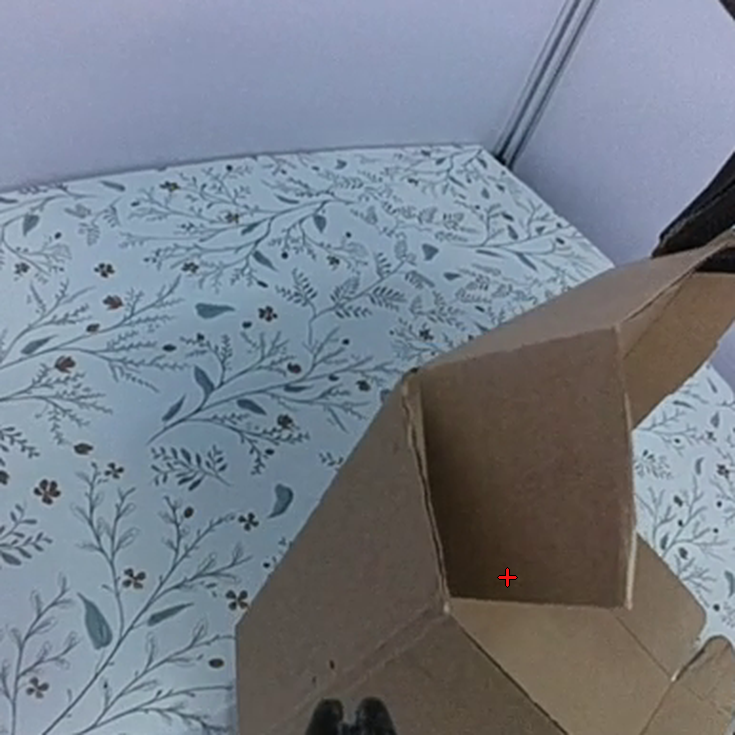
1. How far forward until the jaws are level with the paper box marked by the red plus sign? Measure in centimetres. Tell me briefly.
6.4 cm forward.
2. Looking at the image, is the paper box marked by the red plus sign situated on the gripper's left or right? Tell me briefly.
Right, I think.
